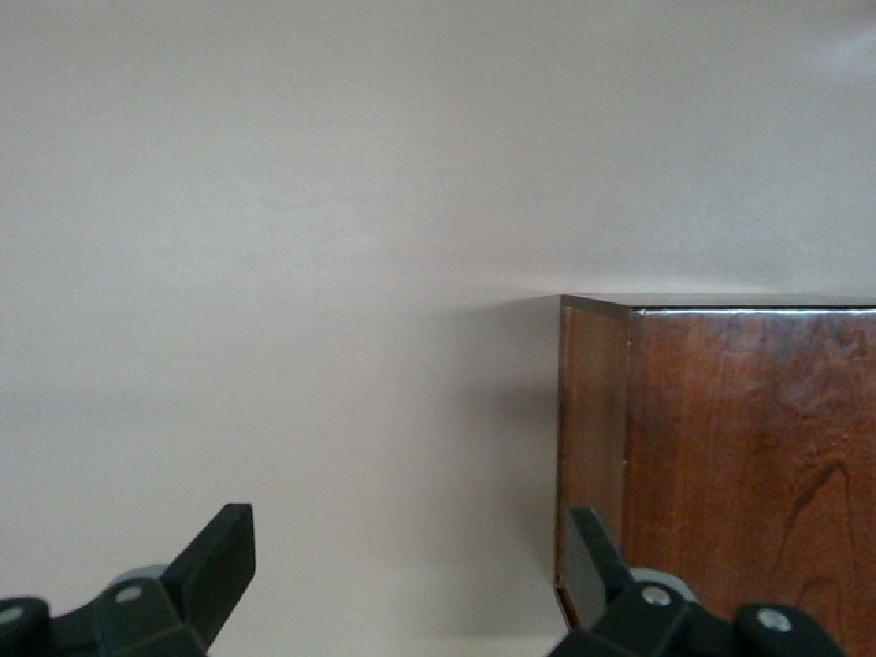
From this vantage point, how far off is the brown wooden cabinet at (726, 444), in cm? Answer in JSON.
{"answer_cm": 38.7}
